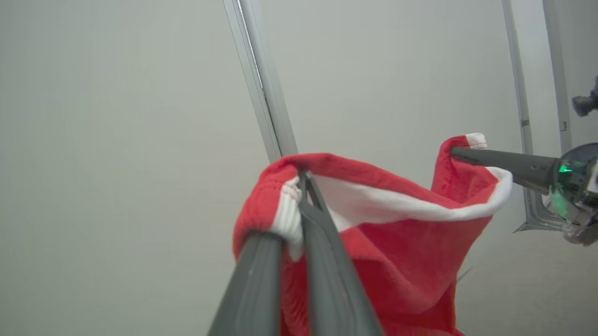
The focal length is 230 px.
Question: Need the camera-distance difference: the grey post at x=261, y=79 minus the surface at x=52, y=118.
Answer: Around 14.2cm deeper.

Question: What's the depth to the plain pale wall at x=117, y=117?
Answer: Roughly 36.1cm from the viewpoint.

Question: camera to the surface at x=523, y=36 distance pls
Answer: About 83.6cm from the camera.

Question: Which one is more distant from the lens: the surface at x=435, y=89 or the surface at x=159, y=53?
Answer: The surface at x=435, y=89 lies farther out.

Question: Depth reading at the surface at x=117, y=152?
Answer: Depth: 36.3cm.

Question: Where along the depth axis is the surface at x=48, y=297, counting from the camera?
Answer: About 32.3cm from the camera.

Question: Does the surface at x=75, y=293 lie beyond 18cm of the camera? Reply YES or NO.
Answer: YES.

